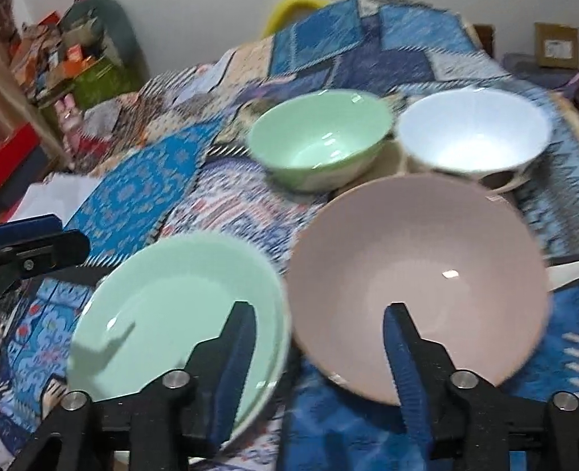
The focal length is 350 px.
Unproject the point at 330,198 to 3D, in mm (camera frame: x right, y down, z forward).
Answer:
(38, -35, 325)

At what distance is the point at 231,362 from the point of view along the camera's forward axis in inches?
3.44

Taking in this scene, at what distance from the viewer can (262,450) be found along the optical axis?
18.2 cm

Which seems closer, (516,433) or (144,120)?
(516,433)

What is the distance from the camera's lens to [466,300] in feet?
0.697

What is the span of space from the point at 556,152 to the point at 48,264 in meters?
0.392

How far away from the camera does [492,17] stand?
1.190 metres

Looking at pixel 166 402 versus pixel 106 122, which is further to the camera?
pixel 106 122

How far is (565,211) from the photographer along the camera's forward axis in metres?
0.219

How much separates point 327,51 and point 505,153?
0.562m

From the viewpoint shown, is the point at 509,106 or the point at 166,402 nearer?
the point at 166,402

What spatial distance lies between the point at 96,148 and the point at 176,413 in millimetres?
1201

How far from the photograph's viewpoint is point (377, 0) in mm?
705

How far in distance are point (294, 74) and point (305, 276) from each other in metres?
0.657

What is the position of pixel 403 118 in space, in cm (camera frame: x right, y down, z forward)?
(10.8, -11.3, 31.4)

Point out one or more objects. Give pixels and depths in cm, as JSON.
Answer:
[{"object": "pink bowl", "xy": [418, 283], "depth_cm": 23.7}]

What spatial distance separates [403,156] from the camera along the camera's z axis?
338 millimetres

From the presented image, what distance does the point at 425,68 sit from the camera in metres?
0.515
